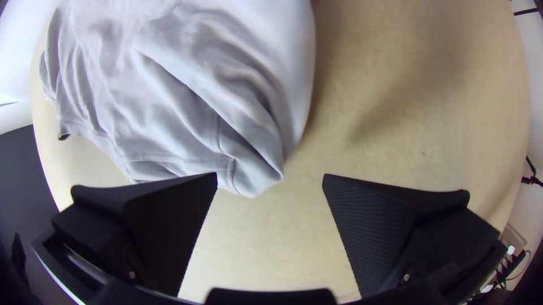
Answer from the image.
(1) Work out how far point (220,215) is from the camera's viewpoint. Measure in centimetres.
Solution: About 15.8cm.
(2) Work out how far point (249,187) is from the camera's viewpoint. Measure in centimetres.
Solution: About 12.7cm.
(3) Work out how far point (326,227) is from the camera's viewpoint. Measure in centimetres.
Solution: About 14.7cm.
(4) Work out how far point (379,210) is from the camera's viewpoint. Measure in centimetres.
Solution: About 6.0cm.
